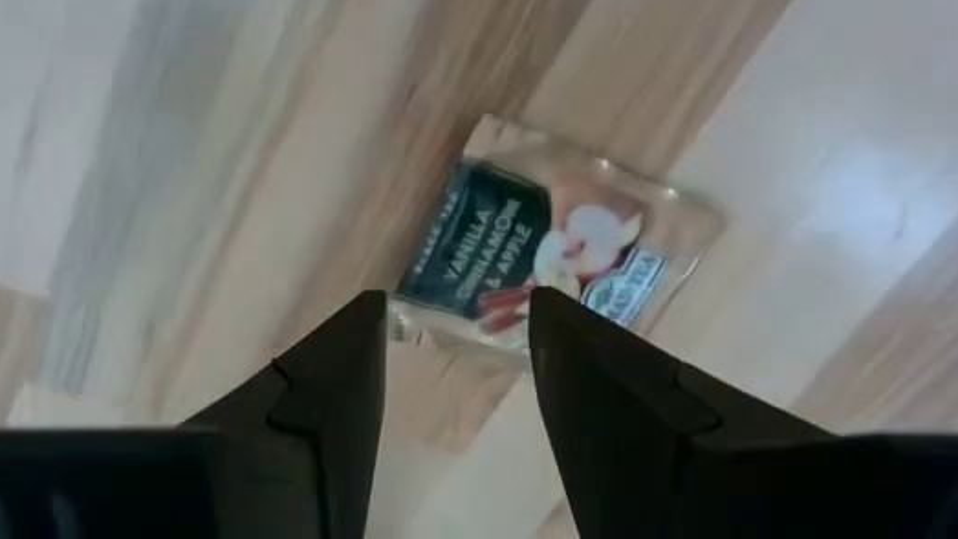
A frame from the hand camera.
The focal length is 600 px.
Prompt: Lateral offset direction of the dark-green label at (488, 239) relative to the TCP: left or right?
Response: Right.

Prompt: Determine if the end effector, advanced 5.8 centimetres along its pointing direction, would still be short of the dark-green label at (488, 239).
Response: Nope.

